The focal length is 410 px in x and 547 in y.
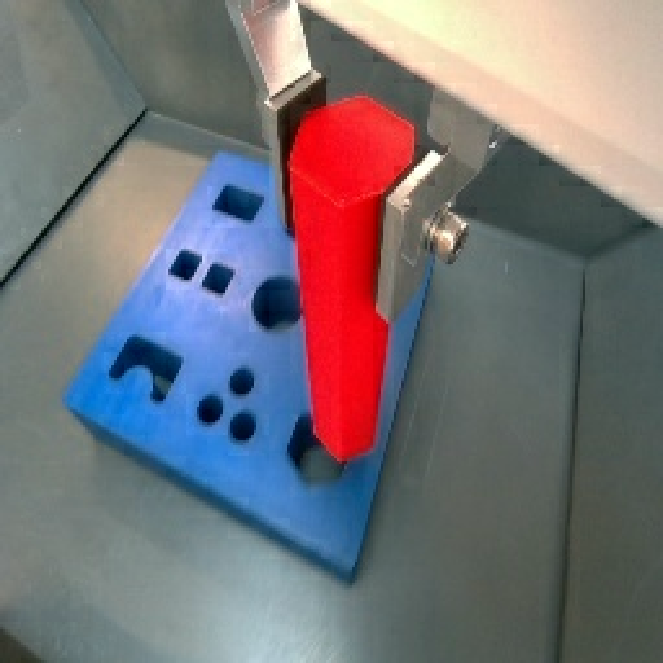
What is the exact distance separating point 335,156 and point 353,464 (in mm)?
184

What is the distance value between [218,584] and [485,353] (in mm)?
257

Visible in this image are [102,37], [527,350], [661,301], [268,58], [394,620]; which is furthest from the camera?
[102,37]

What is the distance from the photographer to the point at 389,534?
0.293 meters

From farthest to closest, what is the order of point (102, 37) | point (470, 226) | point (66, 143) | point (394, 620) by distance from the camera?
point (102, 37), point (66, 143), point (470, 226), point (394, 620)

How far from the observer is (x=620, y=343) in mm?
311

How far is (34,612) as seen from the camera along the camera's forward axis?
277 millimetres

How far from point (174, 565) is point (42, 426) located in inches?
6.05

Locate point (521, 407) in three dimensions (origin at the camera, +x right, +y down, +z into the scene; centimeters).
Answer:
(16.4, 4.8, 33.2)

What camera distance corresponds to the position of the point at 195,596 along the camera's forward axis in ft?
0.914

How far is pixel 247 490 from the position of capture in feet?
0.849

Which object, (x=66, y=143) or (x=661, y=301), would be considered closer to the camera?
(x=661, y=301)

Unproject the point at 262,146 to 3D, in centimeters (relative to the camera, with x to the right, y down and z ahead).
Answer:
(-7.4, -16.8, 48.7)

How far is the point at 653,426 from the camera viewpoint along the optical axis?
10.39 inches

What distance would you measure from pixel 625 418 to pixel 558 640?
0.123 metres

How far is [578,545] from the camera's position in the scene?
0.275m

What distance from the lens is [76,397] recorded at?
29.0cm

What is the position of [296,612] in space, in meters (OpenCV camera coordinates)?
(-0.019, 0.144, 0.273)

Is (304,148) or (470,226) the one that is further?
(470,226)

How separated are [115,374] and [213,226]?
125 mm

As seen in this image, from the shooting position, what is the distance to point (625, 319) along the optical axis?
31.6 centimetres

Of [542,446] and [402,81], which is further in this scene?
[402,81]

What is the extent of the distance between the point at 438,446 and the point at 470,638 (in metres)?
0.101
